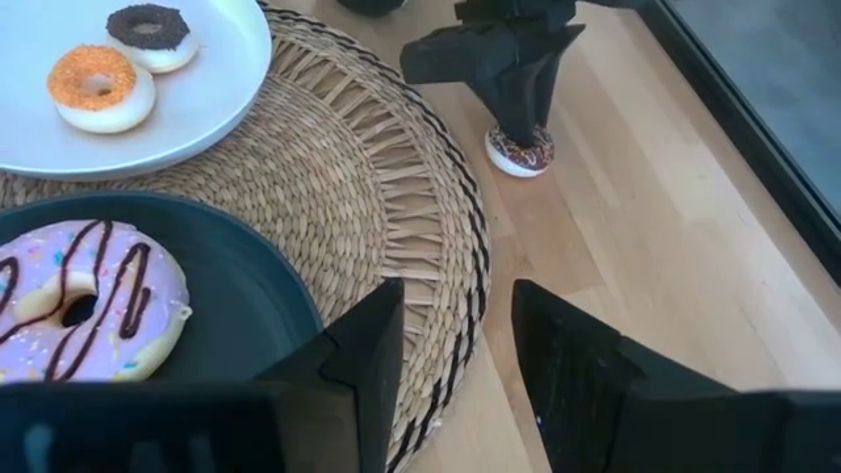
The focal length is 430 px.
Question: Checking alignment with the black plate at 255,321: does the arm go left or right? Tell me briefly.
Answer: Left for the black plate at 255,321.

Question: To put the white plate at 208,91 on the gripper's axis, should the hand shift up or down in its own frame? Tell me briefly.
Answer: Go up.

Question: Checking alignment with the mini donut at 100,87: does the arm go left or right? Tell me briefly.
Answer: Left for the mini donut at 100,87.

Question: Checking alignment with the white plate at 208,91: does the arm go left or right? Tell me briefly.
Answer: Left for the white plate at 208,91.

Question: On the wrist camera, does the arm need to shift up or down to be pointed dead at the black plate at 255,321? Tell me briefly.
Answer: Go down to aim at the black plate at 255,321.

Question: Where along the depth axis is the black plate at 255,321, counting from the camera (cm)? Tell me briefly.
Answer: I'd estimate 21.3 cm.

